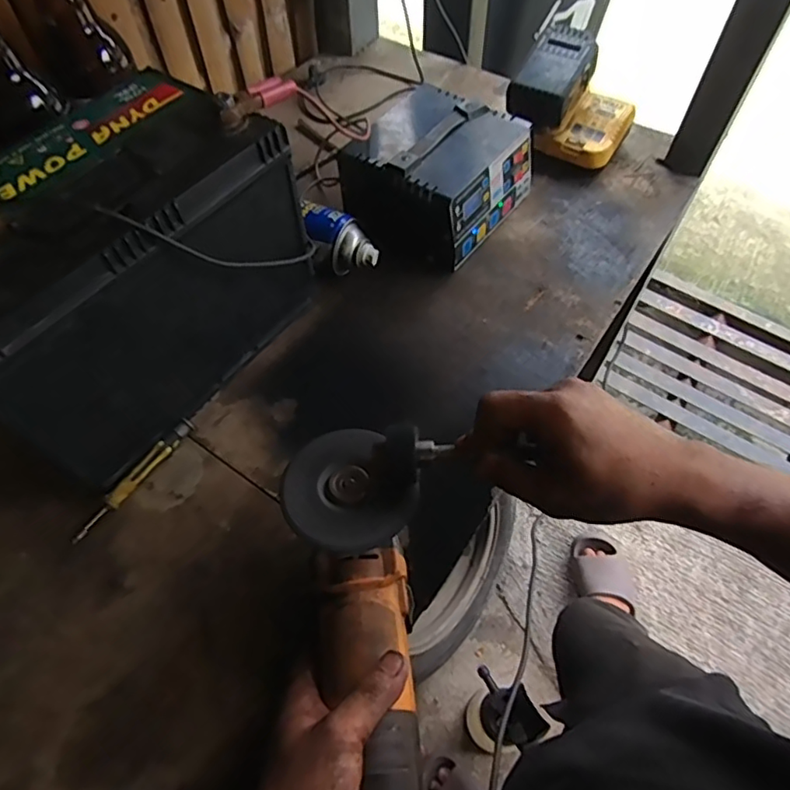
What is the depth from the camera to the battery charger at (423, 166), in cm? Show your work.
Edge pixels: (382, 249), (515, 117)
Physical size across the line of sight ≈ 21.7 cm
Size in the image = √((515 - 382)² + (249 - 117)²) = 187 px
Focal length ≈ 560 px
Depth = focal length × physical size / size in the image = 560 × 21.7 / 187 = 65.0 cm
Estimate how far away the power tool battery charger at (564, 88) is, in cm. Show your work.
Edge pixels: (597, 44), (534, 146)
Physical size across the line of sight ≈ 14.9 cm
Size in the image = √((597 - 534)² + (146 - 44)²) = 120 px
Depth = focal length × physical size / size in the image = 560 × 14.9 / 120 = 69.5 cm
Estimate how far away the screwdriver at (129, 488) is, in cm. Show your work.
Edge pixels: (71, 541), (191, 421)
Physical size across the line of sight ≈ 15.0 cm
Size in the image = √((191 - 71)² + (541 - 421)²) = 170 px
Depth = focal length × physical size / size in the image = 560 × 15.0 / 170 = 49.4 cm
